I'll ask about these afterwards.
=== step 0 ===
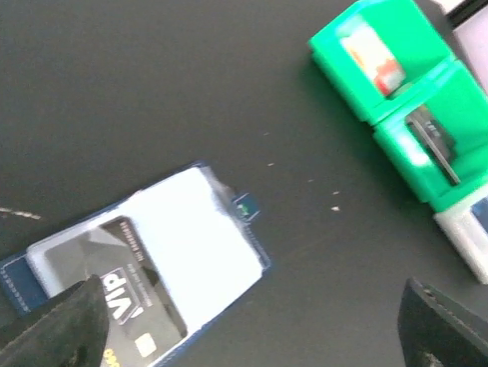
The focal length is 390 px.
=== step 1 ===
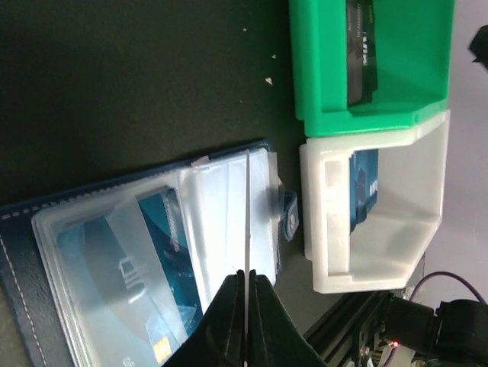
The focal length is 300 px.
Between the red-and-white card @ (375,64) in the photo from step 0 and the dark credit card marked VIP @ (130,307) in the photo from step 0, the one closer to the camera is the dark credit card marked VIP.
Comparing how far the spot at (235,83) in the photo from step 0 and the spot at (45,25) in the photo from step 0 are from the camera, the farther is the spot at (235,83) in the photo from step 0.
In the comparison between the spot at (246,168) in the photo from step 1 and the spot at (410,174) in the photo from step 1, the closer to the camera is the spot at (246,168) in the photo from step 1.
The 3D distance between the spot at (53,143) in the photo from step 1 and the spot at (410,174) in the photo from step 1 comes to 12.7 inches.
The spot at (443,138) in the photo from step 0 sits 20.8 inches from the camera.
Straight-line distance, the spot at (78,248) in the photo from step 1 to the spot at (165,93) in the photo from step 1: 3.2 inches.
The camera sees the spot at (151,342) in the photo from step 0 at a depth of 9.2 inches.
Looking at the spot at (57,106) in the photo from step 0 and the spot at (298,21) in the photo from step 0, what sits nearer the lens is the spot at (57,106) in the photo from step 0.
